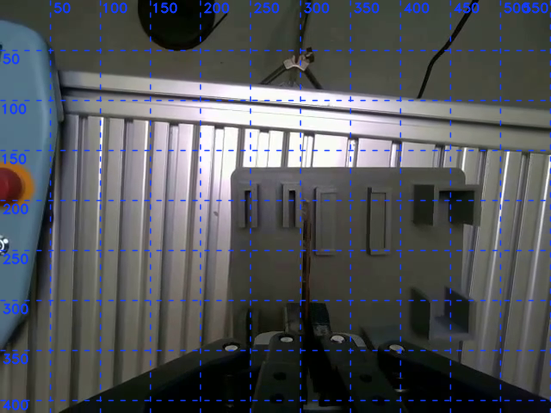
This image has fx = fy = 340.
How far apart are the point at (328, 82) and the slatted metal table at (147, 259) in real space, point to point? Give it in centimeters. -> Approx. 96 cm
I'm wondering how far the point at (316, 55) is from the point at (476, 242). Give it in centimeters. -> Approx. 94 cm
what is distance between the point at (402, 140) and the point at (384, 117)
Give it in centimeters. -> Approx. 3 cm
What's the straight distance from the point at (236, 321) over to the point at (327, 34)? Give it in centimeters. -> Approx. 105 cm
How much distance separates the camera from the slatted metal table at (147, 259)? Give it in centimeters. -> Approx. 31 cm
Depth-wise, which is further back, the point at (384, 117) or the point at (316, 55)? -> The point at (316, 55)
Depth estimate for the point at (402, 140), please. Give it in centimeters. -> Approx. 30 cm
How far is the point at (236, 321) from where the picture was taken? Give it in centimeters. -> Approx. 30 cm
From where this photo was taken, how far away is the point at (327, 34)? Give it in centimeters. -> Approx. 109 cm
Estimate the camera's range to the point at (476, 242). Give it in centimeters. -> Approx. 31 cm
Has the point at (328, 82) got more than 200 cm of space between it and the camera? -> No
